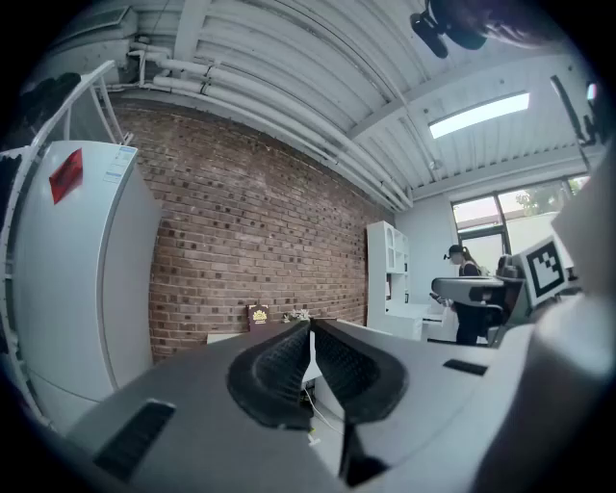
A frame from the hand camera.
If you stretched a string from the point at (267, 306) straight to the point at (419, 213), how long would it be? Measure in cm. 299.0cm
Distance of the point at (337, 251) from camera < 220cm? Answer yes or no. Yes
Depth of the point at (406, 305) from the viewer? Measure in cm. 187.2cm
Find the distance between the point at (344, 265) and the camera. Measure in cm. 161.9cm
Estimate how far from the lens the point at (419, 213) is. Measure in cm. 237.8cm
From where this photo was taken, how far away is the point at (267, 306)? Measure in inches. 39.3in
